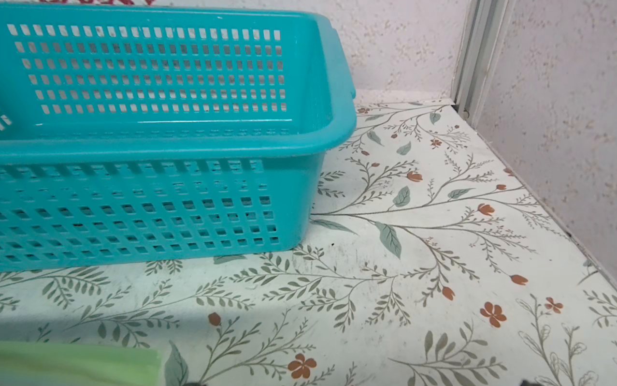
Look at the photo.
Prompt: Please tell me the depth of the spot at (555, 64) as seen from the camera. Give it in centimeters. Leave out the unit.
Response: 32

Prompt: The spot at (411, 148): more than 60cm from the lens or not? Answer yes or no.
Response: no

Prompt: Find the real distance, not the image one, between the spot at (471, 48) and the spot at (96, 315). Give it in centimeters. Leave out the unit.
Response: 50

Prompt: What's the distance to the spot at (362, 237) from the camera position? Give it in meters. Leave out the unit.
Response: 0.26

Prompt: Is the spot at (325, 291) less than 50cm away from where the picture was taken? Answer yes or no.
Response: yes

